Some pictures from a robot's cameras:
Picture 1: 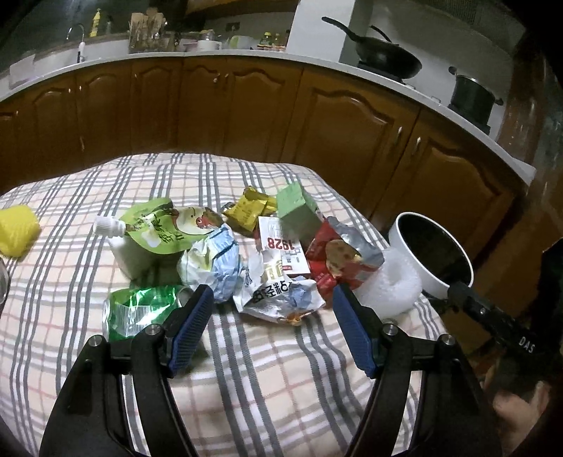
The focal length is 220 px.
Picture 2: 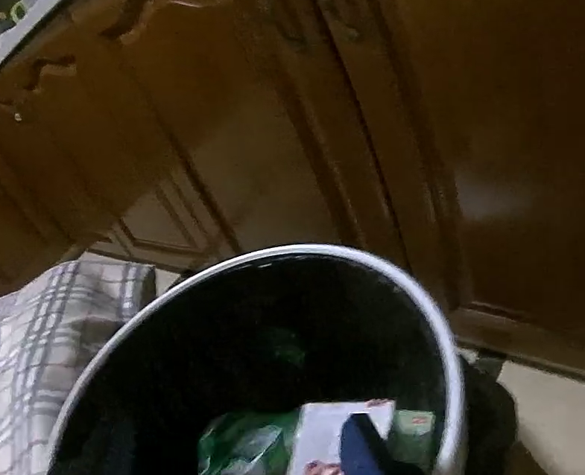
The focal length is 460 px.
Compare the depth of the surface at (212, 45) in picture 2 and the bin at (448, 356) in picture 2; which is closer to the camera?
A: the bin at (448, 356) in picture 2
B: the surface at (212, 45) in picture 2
A
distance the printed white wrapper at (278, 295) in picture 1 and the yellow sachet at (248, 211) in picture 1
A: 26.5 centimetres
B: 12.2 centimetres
B
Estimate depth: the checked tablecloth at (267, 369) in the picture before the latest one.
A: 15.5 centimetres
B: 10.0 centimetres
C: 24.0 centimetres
A
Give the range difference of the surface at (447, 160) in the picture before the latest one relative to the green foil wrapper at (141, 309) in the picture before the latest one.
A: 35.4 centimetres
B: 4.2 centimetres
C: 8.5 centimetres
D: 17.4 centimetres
A
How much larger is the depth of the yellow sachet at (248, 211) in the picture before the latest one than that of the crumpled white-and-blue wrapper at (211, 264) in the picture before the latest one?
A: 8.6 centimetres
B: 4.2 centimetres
A
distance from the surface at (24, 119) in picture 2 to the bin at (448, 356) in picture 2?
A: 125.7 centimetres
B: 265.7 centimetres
A
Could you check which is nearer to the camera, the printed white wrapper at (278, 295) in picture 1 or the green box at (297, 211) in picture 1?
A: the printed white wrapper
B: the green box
A
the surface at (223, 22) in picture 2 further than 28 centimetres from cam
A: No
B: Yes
B
